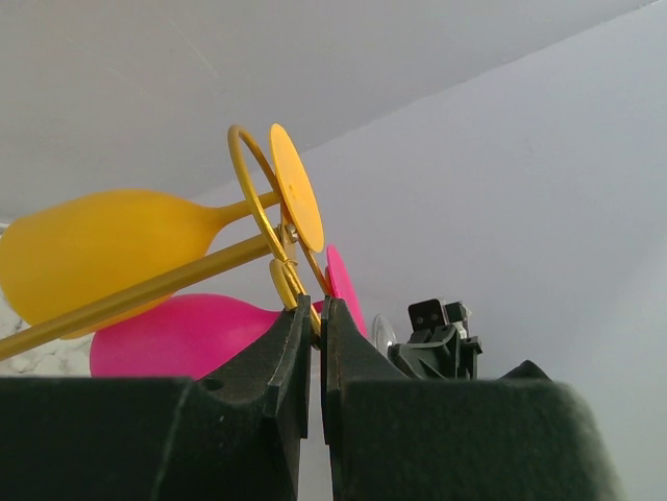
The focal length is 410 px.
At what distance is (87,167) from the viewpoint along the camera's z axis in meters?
0.420

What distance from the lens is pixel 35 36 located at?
0.249 metres

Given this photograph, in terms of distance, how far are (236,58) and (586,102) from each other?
0.482 m

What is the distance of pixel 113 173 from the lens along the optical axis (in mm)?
455

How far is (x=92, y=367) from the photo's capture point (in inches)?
10.11

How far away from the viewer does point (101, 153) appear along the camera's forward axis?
405mm

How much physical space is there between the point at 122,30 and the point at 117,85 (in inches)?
2.32

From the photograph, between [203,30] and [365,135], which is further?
[365,135]

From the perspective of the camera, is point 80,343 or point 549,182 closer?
point 80,343

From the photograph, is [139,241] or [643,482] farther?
[643,482]

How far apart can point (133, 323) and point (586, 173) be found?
1.896 feet

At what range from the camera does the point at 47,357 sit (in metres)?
0.432

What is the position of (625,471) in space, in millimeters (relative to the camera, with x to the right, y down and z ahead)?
(386, 288, 540)

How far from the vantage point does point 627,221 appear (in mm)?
545

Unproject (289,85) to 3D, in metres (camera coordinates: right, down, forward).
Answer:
(-0.050, -0.177, 0.424)

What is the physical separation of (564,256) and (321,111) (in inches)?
14.96

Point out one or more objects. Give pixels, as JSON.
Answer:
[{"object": "wine glass rack", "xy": [157, 289]}]

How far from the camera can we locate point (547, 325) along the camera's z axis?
55.6cm
